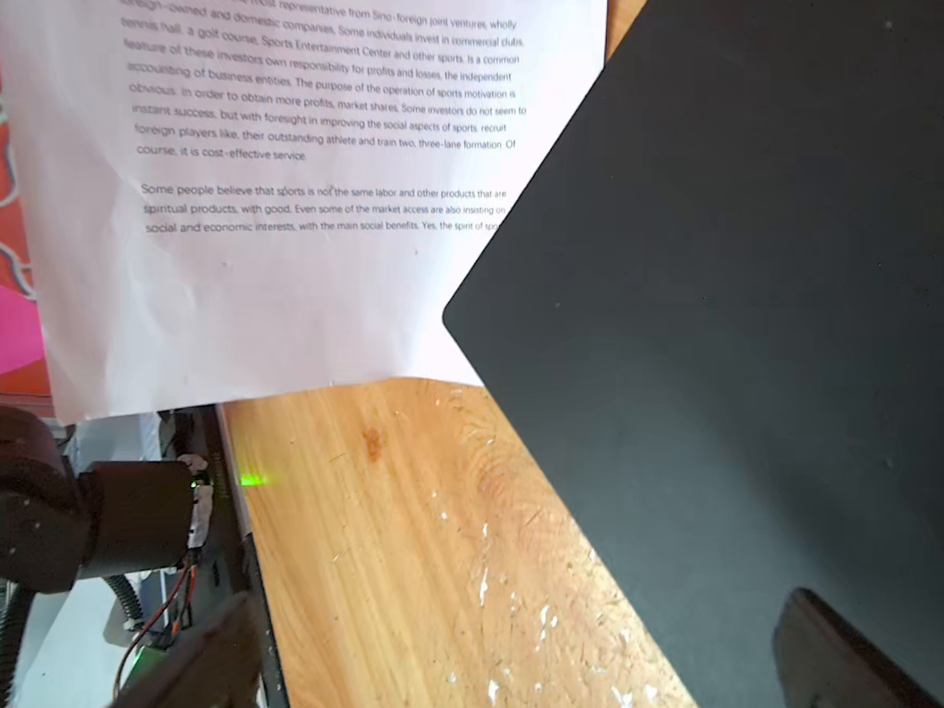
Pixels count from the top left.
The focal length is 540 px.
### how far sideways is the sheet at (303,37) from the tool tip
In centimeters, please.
7.7 cm left

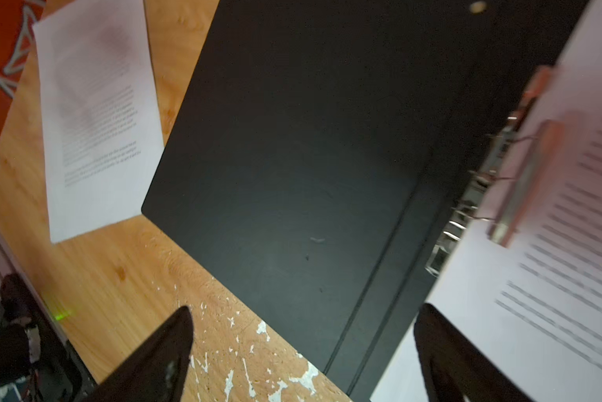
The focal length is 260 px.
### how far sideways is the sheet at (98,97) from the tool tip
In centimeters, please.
25.3 cm left

